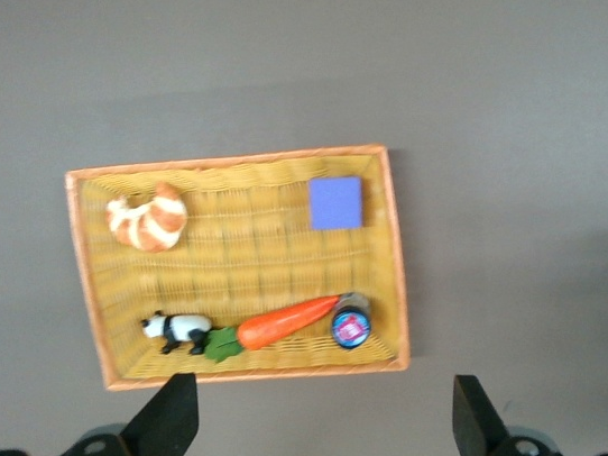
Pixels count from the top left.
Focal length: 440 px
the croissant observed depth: 21in.
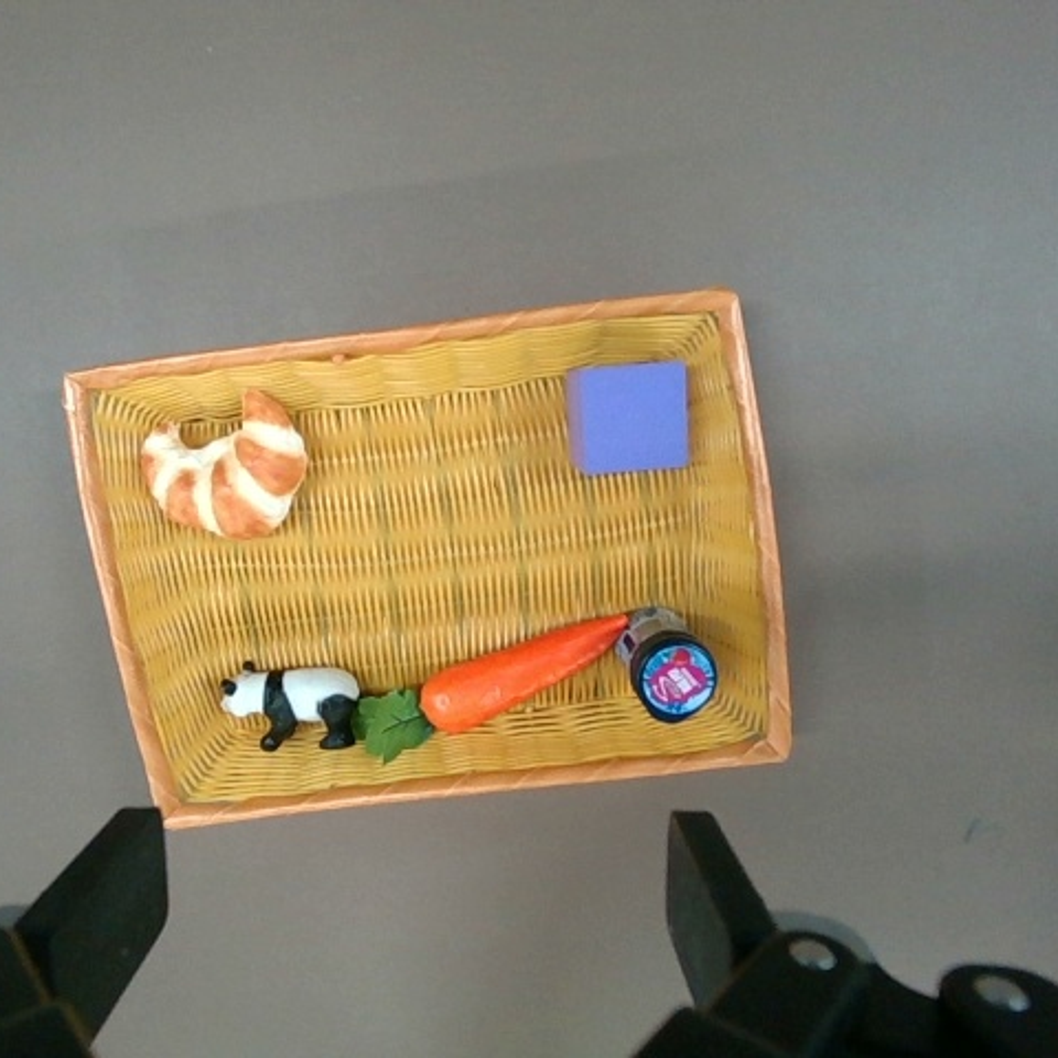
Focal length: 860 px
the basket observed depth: 22in.
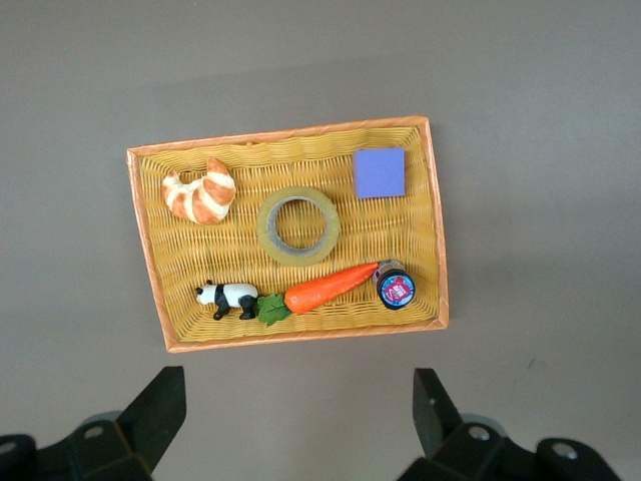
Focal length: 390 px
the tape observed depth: 21in.
